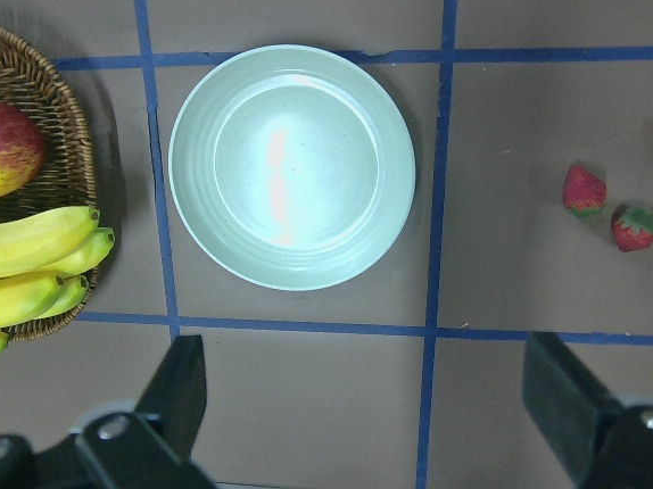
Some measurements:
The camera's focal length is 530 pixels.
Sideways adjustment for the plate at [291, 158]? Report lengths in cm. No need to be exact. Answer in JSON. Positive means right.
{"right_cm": -5}
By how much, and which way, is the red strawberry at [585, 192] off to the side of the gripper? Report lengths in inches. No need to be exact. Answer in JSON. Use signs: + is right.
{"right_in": 7}
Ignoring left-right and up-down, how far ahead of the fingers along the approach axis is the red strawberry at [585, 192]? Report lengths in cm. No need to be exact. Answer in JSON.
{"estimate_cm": 25}
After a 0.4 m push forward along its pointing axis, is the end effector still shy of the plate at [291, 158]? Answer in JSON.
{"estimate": false}
